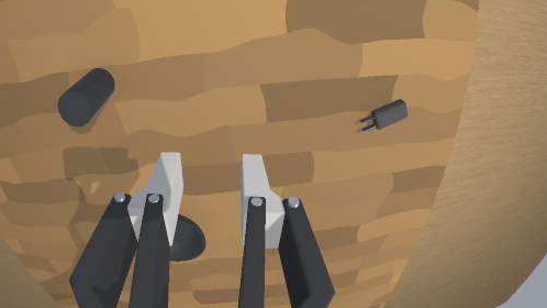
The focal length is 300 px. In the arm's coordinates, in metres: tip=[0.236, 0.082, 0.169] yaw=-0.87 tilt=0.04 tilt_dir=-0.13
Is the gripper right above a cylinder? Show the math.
Cylinder: at (86, 97)
Where the gripper would land: (218, 70)
Offset right in the image ≈ -0.118 m
Offset up in the image ≈ -0.001 m
Image right, in the arm's axes = (cos(yaw), sin(yaw)) = (cos(-0.87), sin(-0.87)) = (0.645, -0.764)
Image up, in the arm's axes = (-sin(yaw), cos(yaw)) = (0.764, 0.645)
Move = offset right × image right + offset up × image up = -0.118 × (0.645, -0.764) + (-0.001) × (0.764, 0.645) = (-0.077, 0.090) m
Goal = tip + move = (0.236, 0.082) + (-0.077, 0.090) = (0.159, 0.172) m
Length of the move = √((-0.077)² + 0.090²) = 0.118 m
Lined up (within 0.02 m)? 0.118 ≥ 0.02, so no
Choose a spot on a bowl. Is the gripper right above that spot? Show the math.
Bowl: at (187, 240)
Where the gripper would land: (218, 70)
Offset right in the image ≈ -0.047 m
Offset up in the image ≈ -0.253 m
Image right, in the arm's axes = (cos(yaw), sin(yaw)) = (cos(-0.87), sin(-0.87)) = (0.645, -0.764)
Image up, in the arm's axes = (-sin(yaw), cos(yaw)) = (0.764, 0.645)
Move = offset right × image right + offset up × image up = -0.047 × (0.645, -0.764) + (-0.253) × (0.764, 0.645) = (-0.224, -0.127) m
Goal = tip + move = (0.236, 0.082) + (-0.224, -0.127) = (0.012, -0.045) m
Length of the move = √((-0.224)² + (-0.127)²) = 0.257 m
Lined up (within 0.02 m)? 0.257 ≥ 0.02, so no
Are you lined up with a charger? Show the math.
Charger: at (387, 114)
Where the gripper would land: (218, 70)
Offset right in the image ≈ 0.195 m
Offset up in the image ≈ -0.037 m
Image right, in the arm's axes = (cos(yaw), sin(yaw)) = (cos(-0.87), sin(-0.87)) = (0.645, -0.764)
Image up, in the arm's axes = (-sin(yaw), cos(yaw)) = (0.764, 0.645)
Move = offset right × image right + offset up × image up = 0.195 × (0.645, -0.764) + (-0.037) × (0.764, 0.645) = (0.098, -0.173) m
Goal = tip + move = (0.236, 0.082) + (0.098, -0.173) = (0.334, -0.091) m
Length of the move = √(0.098² + (-0.173)²) = 0.199 m
Lined up (within 0.02 m)? 0.199 ≥ 0.02, so no
